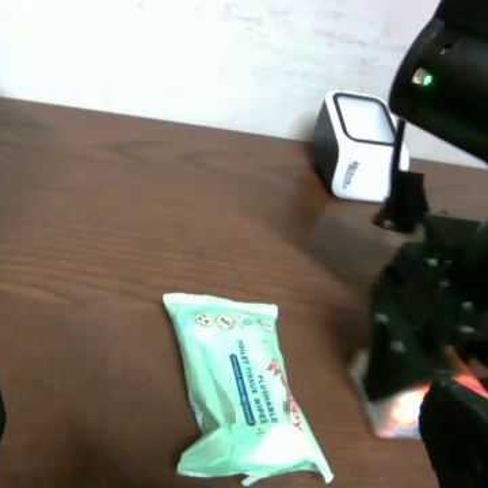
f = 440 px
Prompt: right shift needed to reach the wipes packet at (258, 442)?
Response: yes

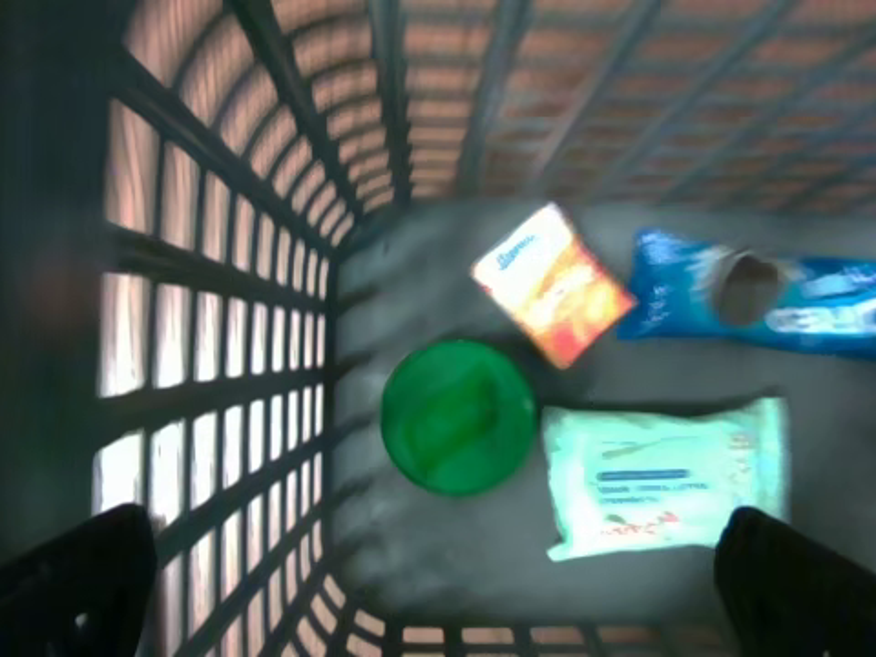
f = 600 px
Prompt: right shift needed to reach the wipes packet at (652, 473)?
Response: yes

